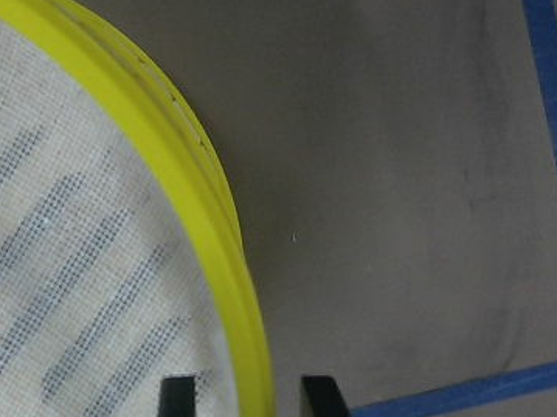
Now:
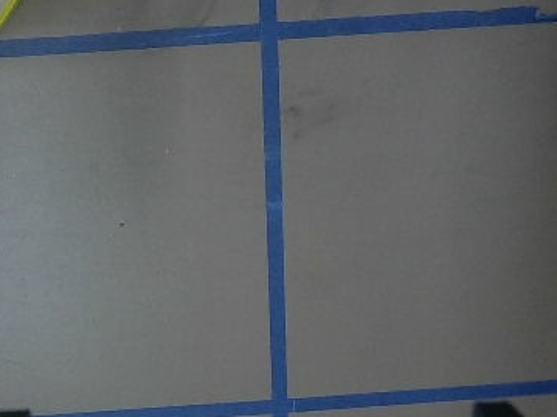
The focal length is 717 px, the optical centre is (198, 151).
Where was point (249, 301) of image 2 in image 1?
out of view
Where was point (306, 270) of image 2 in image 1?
out of view
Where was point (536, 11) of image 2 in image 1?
out of view
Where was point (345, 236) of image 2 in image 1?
out of view
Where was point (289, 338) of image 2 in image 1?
out of view
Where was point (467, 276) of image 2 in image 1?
out of view
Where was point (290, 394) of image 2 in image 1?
out of view
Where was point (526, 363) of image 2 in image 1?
out of view
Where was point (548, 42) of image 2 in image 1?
out of view
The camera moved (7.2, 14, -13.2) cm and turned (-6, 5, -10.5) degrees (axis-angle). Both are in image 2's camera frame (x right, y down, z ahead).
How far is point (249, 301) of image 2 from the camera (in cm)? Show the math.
In image 1: out of view, so can't triangulate
Estimated depth ≈ 44.5 cm
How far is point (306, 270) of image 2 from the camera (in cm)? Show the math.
In image 1: out of view, so can't triangulate
Estimated depth ≈ 44.2 cm
